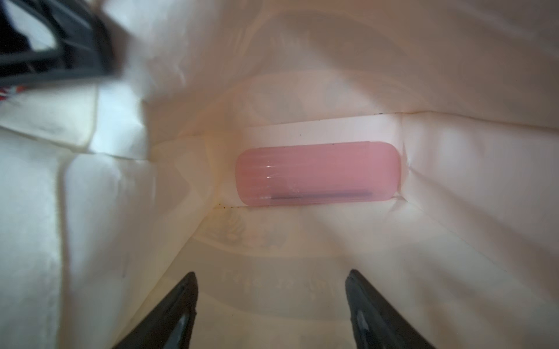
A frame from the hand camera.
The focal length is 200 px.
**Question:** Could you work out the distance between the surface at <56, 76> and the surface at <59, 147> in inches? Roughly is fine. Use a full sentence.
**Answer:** A string stretched from the surface at <56, 76> to the surface at <59, 147> would measure 1 in.

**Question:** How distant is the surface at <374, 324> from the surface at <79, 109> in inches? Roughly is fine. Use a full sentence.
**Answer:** A string stretched from the surface at <79, 109> to the surface at <374, 324> would measure 5 in.

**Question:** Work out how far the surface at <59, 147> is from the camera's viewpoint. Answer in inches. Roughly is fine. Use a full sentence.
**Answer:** The depth at the surface at <59, 147> is 3 in.

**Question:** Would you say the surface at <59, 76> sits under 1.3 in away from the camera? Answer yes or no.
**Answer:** no

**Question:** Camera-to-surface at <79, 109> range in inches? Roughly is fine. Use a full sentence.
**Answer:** In this image, the depth of the surface at <79, 109> is roughly 3 in.

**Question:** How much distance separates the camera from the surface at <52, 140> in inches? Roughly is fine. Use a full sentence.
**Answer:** The surface at <52, 140> lies at roughly 3 in from the camera.

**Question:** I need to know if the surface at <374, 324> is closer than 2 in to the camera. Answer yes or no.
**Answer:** no

